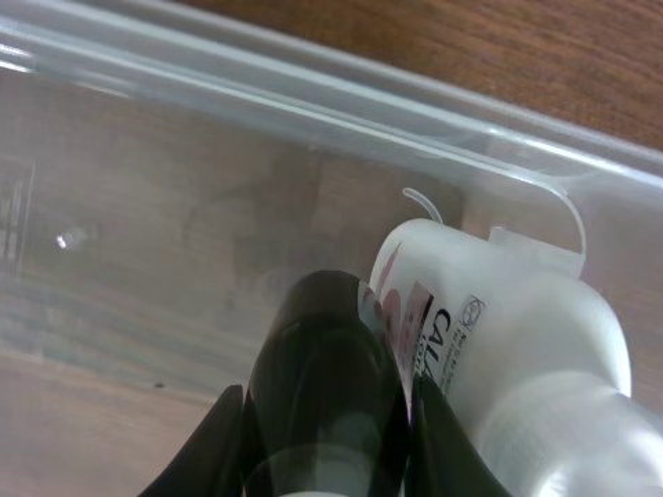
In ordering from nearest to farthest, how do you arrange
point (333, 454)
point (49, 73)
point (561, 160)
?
1. point (333, 454)
2. point (49, 73)
3. point (561, 160)

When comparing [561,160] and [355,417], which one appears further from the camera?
[561,160]

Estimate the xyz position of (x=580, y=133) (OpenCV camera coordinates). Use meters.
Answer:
(0.096, -0.045, 0.179)

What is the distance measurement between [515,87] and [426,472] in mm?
153

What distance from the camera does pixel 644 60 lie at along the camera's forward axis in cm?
17.6

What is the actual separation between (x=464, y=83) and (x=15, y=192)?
0.176 m

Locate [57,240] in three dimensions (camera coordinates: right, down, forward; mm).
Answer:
(-108, -3, 168)

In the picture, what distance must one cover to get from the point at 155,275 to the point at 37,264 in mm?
47

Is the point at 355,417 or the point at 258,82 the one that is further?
the point at 258,82

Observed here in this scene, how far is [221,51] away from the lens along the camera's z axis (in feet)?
0.528

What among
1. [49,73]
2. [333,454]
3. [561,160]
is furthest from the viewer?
[561,160]

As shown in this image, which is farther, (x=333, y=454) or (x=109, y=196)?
(x=109, y=196)

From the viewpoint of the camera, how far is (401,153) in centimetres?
17.4

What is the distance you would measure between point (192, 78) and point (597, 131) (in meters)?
0.156

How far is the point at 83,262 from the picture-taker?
17.1cm

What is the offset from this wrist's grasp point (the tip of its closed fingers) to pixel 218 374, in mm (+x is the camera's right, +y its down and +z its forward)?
(-40, 18, 90)

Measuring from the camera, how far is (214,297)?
0.585 feet

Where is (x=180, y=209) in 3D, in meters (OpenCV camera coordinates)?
(-0.059, -0.015, 0.171)

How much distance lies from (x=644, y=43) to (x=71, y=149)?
21.9 centimetres

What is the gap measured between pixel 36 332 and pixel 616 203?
0.786 ft

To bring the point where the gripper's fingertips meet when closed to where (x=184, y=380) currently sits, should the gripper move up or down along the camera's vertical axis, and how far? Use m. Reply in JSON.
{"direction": "down", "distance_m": 0.021}

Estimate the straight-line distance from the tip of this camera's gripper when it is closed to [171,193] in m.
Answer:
0.108

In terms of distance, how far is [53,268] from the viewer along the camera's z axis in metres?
0.170

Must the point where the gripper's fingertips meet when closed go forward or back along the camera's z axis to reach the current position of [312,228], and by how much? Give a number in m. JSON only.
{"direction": "forward", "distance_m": 0.082}

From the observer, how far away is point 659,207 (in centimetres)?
18.7

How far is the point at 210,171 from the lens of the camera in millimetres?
169

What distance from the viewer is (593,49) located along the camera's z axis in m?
0.173
